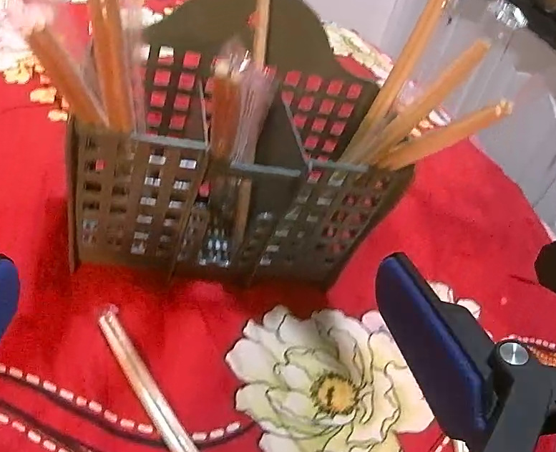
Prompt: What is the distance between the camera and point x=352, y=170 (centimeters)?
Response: 22.3

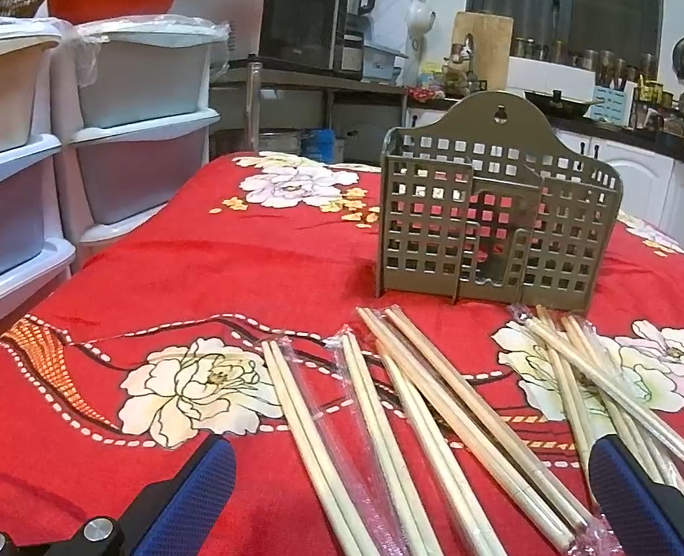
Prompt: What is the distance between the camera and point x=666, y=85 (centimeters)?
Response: 171.7

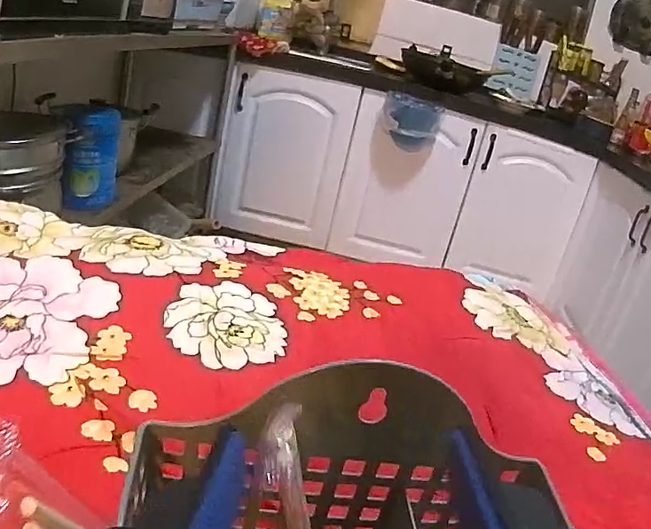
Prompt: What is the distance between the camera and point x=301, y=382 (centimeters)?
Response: 19.5

